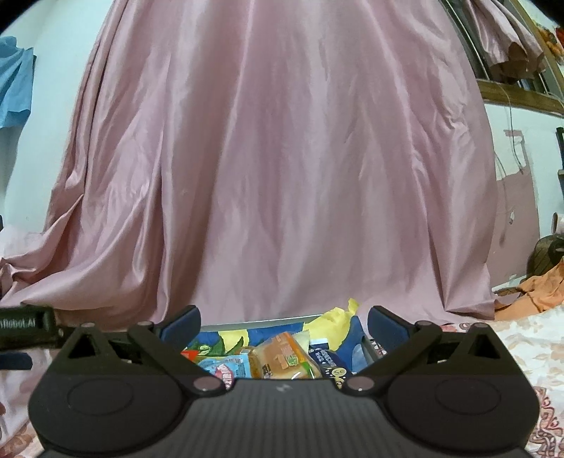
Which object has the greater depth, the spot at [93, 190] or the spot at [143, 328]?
The spot at [93, 190]
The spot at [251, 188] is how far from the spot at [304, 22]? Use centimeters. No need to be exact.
Around 41 centimetres
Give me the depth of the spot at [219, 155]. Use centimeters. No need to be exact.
Around 54 centimetres
